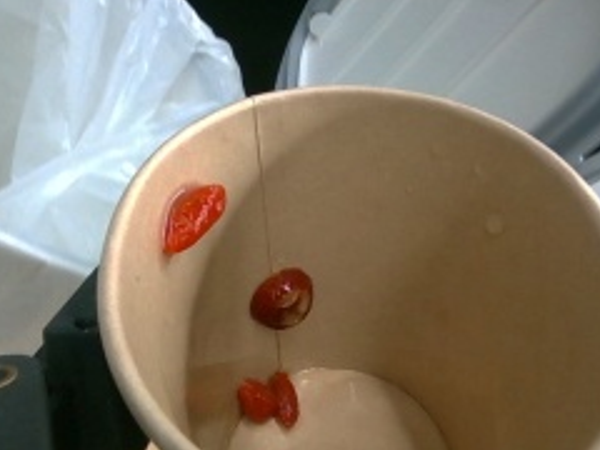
Need depth of the point at column 248, row 143 from the camera. (Unit: cm) Answer in a sentence.
=> Measured from the camera, the point at column 248, row 143 is 9.3cm away.
how far away is the point at column 431, row 216 from the camera in this shot
(Unit: cm) Answer in a sentence.
=> The point at column 431, row 216 has a depth from the camera of 10.5cm.
Tell me which of the point at column 88, row 113 and the point at column 491, row 43 is more distant from the lens. Answer in a sentence.
=> Of the point at column 88, row 113 and the point at column 491, row 43, the more distant from the viewpoint is the point at column 88, row 113.
Please estimate how far the point at column 248, row 143 lies from the point at column 491, row 43. (Unit: cm) Answer in a sentence.
=> Taking depth into account, the point at column 248, row 143 and the point at column 491, row 43 are 11.7cm apart.
Can you tell how far the point at column 496, row 186 is from the camera in cm? Answer in a sentence.
=> The point at column 496, row 186 appears at a camera distance of 9.2cm.
Camera distance of the point at column 411, row 163 in cm? Answer in a sentence.
=> The estimated depth of the point at column 411, row 163 from the camera is 10.0cm.
